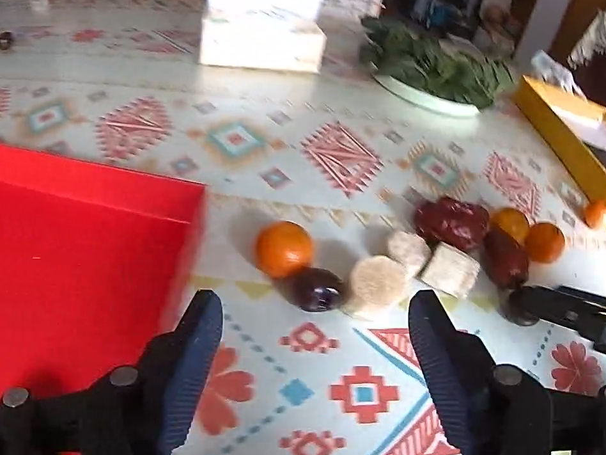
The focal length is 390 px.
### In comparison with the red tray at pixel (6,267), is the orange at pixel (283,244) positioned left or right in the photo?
right

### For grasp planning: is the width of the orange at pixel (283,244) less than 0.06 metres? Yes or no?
yes

